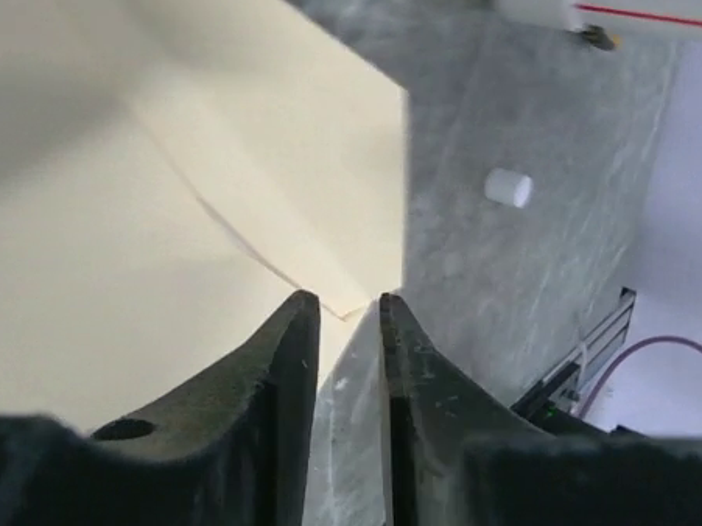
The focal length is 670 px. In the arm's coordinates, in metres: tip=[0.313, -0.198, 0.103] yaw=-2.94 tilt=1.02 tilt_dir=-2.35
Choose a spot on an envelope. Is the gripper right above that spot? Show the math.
Envelope: pixel (112, 170)
Where the gripper would land: (110, 210)
Offset right in the picture ≈ 0.002 m
Offset up in the picture ≈ 0.012 m
Picture right, in the arm's axes = (cos(yaw), sin(yaw)) = (cos(-2.94), sin(-2.94)) = (-0.980, -0.200)
Picture up, in the arm's axes = (-sin(yaw), cos(yaw)) = (0.200, -0.980)
Move = offset right × picture right + offset up × picture up = 0.002 × (-0.980, -0.200) + 0.012 × (0.200, -0.980) = (0.000, -0.012) m
New position = tip + move = (0.313, -0.198) + (0.000, -0.012) = (0.313, -0.210) m
Length of the move = √(0.000² + (-0.012)²) = 0.012 m
Lined up (within 0.02 m)? 0.012 < 0.02, so yes
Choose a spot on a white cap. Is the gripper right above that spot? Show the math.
White cap: pixel (506, 189)
Where the gripper would land: (110, 210)
Offset right in the picture ≈ 0.242 m
Offset up in the picture ≈ -0.058 m, after correcting for the viewing angle (in raw pixels, the point is above the landing spot)
Picture right, in the arm's axes = (cos(yaw), sin(yaw)) = (cos(-2.94), sin(-2.94)) = (-0.980, -0.200)
Picture up, in the arm's axes = (-sin(yaw), cos(yaw)) = (0.200, -0.980)
Move = offset right × picture right + offset up × picture up = 0.242 × (-0.980, -0.200) + (-0.058) × (0.200, -0.980) = (-0.249, 0.008) m
New position = tip + move = (0.313, -0.198) + (-0.249, 0.008) = (0.064, -0.190) m
Length of the move = √((-0.249)² + 0.008²) = 0.249 m
Lined up (within 0.02 m)? 0.249 ≥ 0.02, so no
